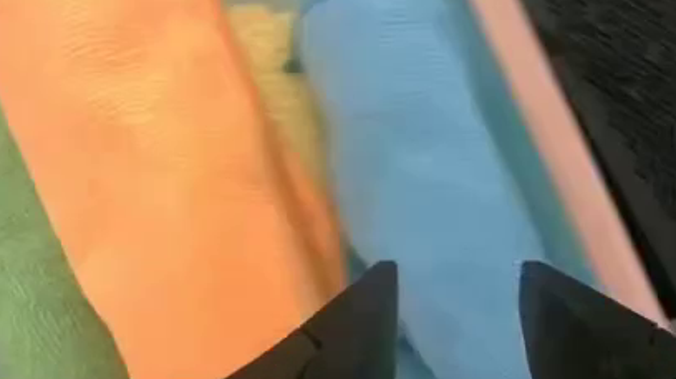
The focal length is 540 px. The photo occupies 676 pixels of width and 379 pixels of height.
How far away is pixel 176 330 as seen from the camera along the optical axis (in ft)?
0.478

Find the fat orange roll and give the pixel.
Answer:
[143, 136]

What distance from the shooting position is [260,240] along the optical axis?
149mm

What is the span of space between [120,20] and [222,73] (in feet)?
0.111

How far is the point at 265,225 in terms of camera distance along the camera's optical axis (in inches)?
5.92

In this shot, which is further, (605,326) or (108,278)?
(108,278)

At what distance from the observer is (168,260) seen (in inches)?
5.85

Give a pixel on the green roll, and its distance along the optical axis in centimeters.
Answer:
[0, 260], 17.2 centimeters

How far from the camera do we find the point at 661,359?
6.1 centimetres

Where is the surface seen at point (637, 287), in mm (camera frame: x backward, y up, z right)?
(-193, -37, 114)

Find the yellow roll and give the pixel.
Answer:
(275, 60)

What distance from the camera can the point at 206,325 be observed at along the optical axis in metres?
0.145

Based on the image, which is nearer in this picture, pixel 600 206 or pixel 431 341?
pixel 431 341

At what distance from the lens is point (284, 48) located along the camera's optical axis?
18.4cm

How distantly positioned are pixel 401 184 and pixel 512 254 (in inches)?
1.45

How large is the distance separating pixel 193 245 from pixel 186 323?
2.0cm

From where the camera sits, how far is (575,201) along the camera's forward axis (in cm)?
20.3

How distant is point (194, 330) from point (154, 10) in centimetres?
9.3

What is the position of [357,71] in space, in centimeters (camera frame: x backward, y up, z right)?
(-15.9, 3.5, 0.6)

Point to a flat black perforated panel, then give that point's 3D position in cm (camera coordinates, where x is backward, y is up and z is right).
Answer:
[671, 105], at (-46.8, 7.9, 31.2)

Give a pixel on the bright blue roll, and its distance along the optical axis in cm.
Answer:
(415, 169), 15.1 cm

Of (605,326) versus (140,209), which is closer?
(605,326)
